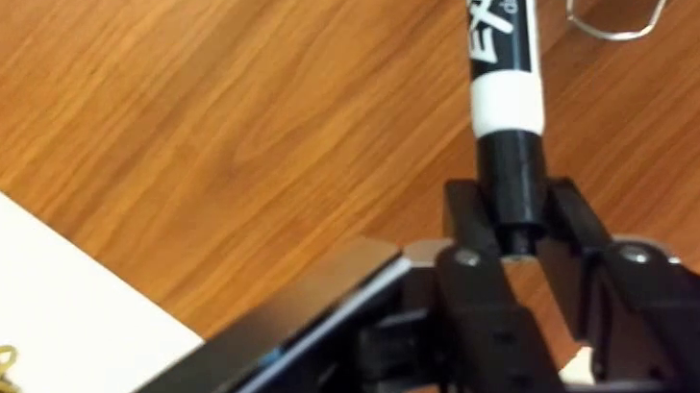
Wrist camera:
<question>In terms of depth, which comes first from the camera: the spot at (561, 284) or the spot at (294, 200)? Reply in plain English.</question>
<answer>The spot at (561, 284) sits closer.</answer>
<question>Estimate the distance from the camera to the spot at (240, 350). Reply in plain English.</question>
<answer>10.2 cm, roughly.</answer>
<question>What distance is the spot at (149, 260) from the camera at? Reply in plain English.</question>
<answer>The spot at (149, 260) sits about 34.1 cm away.</answer>
